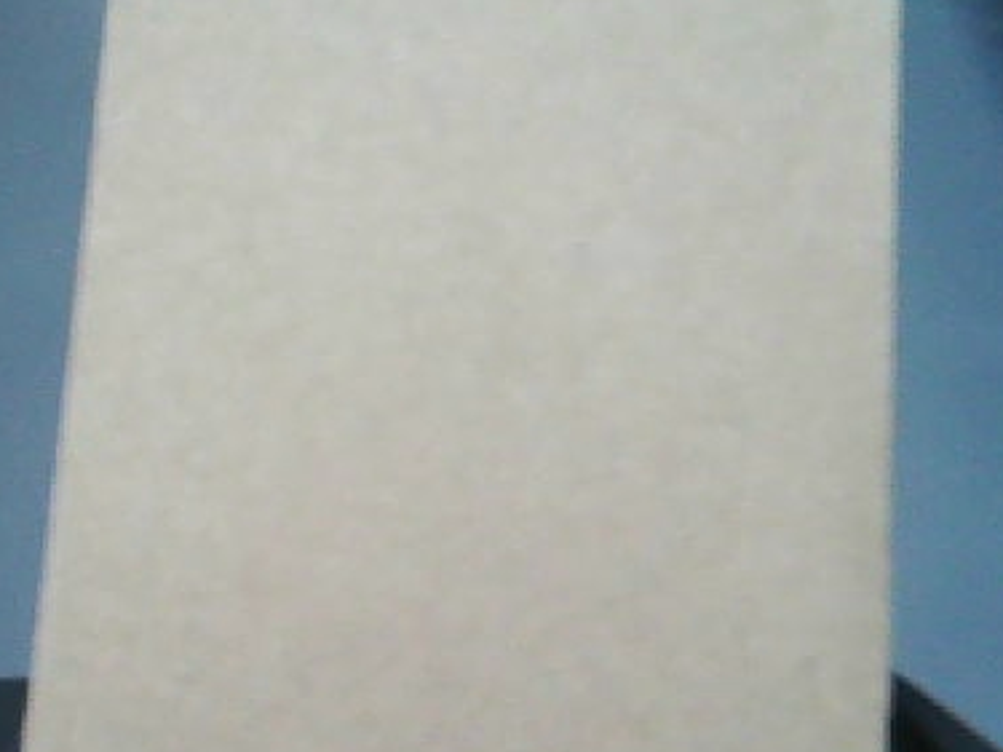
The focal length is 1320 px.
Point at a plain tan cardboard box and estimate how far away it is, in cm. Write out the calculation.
Location: (480, 416)
Edges: (63, 436), (890, 447)
Size in pixels = √((890 - 63)² + (447 - 436)²) = 827 px
True size ≈ 4.9 cm
Distance from the camera = focal length · true size / size in pixels = 1320 · 4.9 / 827 = 7.8 cm
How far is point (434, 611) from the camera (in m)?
0.08
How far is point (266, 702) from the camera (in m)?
0.08
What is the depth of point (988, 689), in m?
1.14
